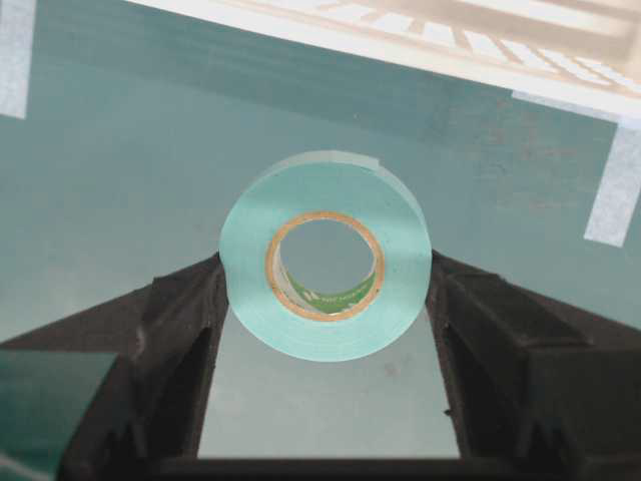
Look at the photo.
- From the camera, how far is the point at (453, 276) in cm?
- About 13.3 centimetres
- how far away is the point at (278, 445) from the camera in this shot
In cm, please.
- About 36.3 centimetres
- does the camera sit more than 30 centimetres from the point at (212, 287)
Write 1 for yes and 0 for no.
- 0
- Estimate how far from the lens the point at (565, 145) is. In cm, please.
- About 29.0 centimetres
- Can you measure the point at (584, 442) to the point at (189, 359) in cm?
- About 7.5 centimetres
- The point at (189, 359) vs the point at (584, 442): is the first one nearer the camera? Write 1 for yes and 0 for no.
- 0
